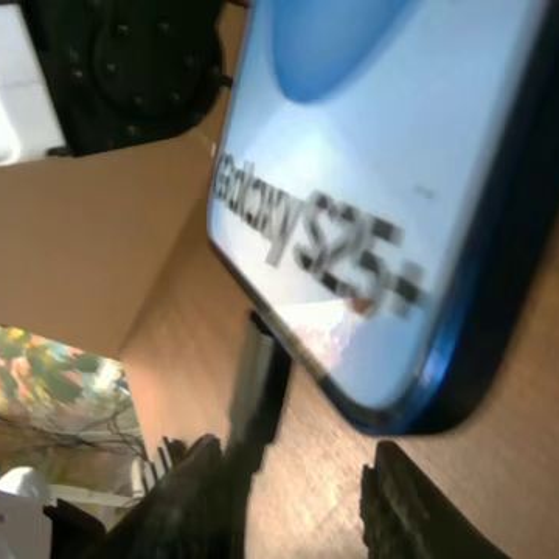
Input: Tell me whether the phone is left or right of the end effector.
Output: Hmm, right.
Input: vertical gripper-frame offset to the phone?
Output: Move 66 millimeters up.
